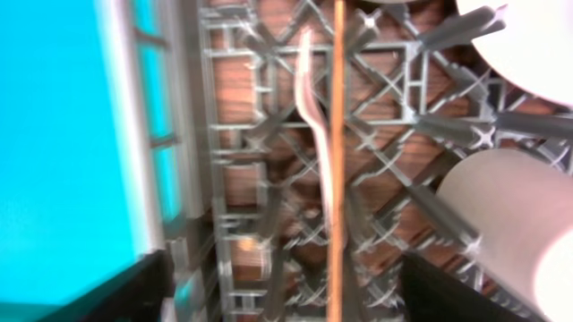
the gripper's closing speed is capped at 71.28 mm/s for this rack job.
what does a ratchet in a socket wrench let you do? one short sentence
it lets you keep turning a fastener one way without taking the wrench off between strokes.

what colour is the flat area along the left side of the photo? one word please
blue

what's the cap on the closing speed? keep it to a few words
71.28 mm/s

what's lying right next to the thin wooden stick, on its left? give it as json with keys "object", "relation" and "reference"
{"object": "long thin white utensil", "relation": "next to", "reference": "thin wooden stick"}

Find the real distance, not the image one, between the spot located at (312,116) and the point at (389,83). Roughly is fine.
56mm.

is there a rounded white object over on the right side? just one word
yes

